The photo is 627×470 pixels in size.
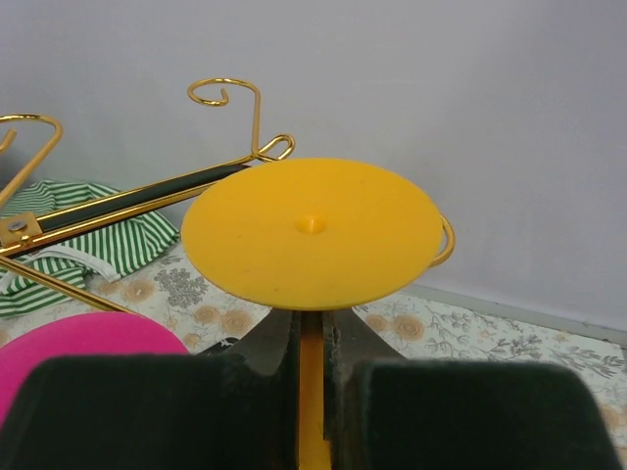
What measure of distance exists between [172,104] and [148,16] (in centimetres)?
9.8

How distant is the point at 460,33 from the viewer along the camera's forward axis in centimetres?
34.5

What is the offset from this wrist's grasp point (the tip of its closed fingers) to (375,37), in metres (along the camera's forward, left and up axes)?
(0.217, -0.057, 0.213)

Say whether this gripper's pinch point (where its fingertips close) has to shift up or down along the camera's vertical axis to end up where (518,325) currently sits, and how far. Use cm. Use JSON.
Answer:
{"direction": "down", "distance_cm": 9.3}

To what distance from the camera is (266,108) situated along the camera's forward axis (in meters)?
0.446

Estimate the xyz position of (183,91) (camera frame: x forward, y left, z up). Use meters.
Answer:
(0.461, 0.161, 0.179)

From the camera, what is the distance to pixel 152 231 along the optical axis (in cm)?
56.2

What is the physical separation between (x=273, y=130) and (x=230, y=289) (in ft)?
1.322

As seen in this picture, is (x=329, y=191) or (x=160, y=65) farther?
(x=160, y=65)

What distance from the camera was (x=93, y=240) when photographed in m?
0.557

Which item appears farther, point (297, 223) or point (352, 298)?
point (297, 223)

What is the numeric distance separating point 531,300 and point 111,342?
0.535 metres

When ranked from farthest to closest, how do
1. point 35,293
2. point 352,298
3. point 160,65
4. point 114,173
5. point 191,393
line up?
point 114,173 > point 35,293 > point 160,65 > point 352,298 > point 191,393

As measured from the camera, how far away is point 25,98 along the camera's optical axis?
0.538 meters

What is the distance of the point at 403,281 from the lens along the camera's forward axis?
3.56 inches

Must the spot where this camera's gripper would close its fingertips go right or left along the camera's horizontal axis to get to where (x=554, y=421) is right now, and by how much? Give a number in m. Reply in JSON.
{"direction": "right", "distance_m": 0.020}

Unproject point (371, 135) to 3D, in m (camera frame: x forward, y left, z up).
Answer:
(0.432, -0.062, 0.117)

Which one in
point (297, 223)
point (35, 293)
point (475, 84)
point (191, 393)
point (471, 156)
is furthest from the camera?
point (35, 293)

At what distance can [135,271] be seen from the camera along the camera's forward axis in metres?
0.537

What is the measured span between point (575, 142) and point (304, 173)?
36.7cm

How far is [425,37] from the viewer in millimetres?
355

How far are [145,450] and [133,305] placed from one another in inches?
20.40

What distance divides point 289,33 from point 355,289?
37.1 cm

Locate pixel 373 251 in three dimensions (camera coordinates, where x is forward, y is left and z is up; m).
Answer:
(0.099, -0.015, -0.003)

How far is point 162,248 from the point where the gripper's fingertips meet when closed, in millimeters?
456

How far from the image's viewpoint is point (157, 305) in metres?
0.495
